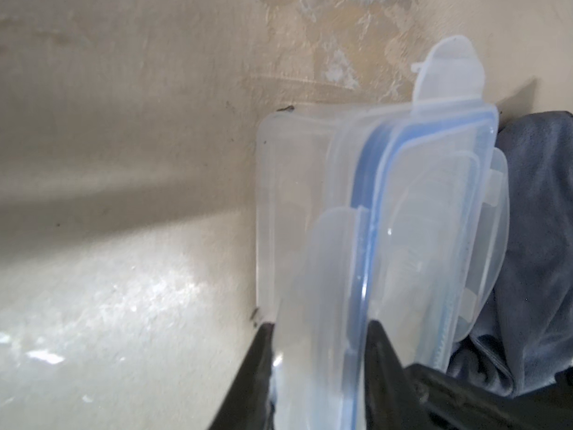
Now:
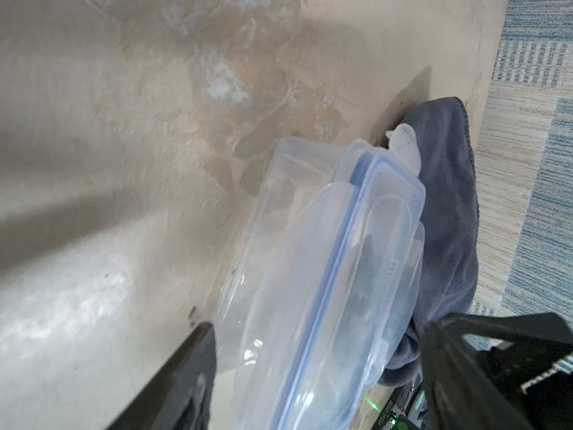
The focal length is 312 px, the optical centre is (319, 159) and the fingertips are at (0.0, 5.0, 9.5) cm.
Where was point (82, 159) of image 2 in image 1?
[230, 119]
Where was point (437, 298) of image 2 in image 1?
[535, 332]
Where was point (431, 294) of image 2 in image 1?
[528, 324]
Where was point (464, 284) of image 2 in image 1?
[570, 324]
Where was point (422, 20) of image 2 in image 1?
[532, 26]
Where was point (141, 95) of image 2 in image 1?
[276, 71]
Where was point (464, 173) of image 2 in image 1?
out of view
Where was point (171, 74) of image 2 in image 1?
[300, 56]
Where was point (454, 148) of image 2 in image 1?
[563, 166]
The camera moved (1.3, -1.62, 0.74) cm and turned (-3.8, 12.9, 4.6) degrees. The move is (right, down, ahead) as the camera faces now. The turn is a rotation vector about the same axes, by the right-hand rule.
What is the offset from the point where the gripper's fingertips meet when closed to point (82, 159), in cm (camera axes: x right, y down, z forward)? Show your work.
Same point in image 1: (230, 119)
Lens distortion: small
With the camera's turn undone = (230, 119) rotated by (3.8, -12.9, -4.6) degrees = (142, 104)
Parallax in x = 142 - 82 = 60 px
Pixels from centre = 142 - 319 = -177 px
Depth = (focal length · move right - pixels from centre · move ahead) / parallax = (312 · 1.3 - (-177) · 0.74) / 60 = (405.6 - (-130.98)) / 60 = 536.58 / 60 = 8.9 cm
Right of the camera = (x - centre x) · depth / focal length = (82 - 319) · 8.9 / 312 = -6.8 cm
Down from the camera = (y - centre y) · depth / focal length = (159 - 159) · 8.9 / 312 = 0.0 cm
From the fingertips = (right, down, depth) - fingertips = (-6.8, 0.0, 8.9) - (0.0, 5.0, 9.5) = (-6.8, -5.0, -0.6) cm
Between the fingers? no
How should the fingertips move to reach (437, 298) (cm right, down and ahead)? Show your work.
Same point in image 1: (535, 332)
Lens distortion: small
With the camera's turn undone = (535, 332) rotated by (3.8, -12.9, -4.6) degrees = (449, 275)
Parallax in y = 275 - 298 = -23 px
Pixels from centre = 275 - 159 = 116 px
Depth = (focal length · move down - pixels from centre · move ahead) / parallax = (312 · (-1.62) - 116 · 0.74) / (-23) = (-505.44 - 85.84) / (-23) = -591.28 / (-23) = 25.7 cm
Right of the camera ≈ 9.8 cm
Down from the camera ≈ 10.8 cm
From the fingertips = (right, down, depth) - fingertips = (9.8, 10.8, 25.7) - (0.0, 5.0, 9.5) = (9.8, 5.8, 16.2) cm
Between the fingers? no
